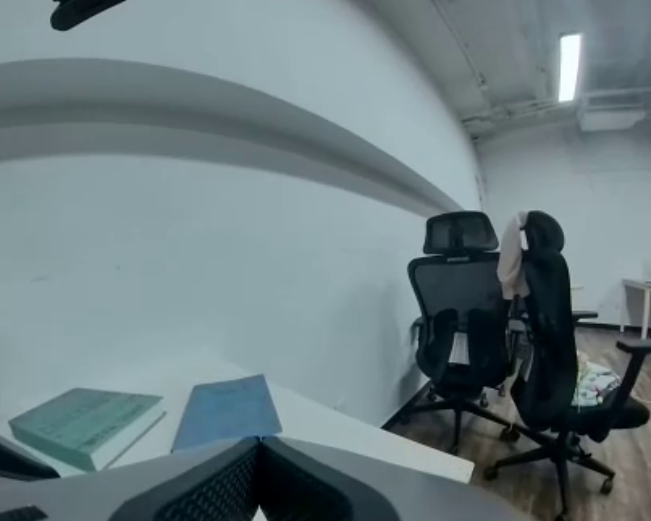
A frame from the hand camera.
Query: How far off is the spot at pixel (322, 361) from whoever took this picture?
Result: Depth: 0.895 m.
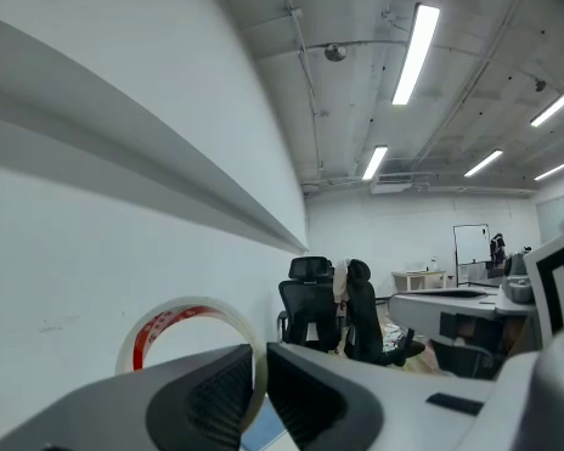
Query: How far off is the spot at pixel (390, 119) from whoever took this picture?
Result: Depth: 2.836 m.
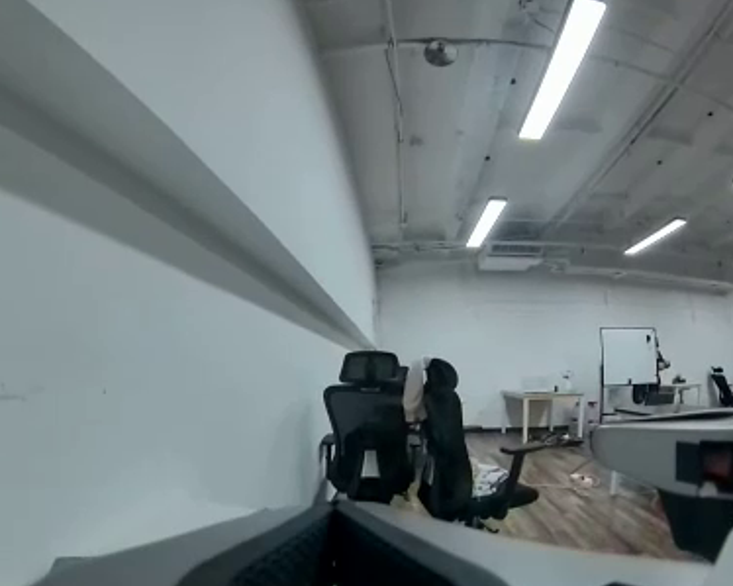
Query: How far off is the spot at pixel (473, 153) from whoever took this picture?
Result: Depth: 3.030 m.
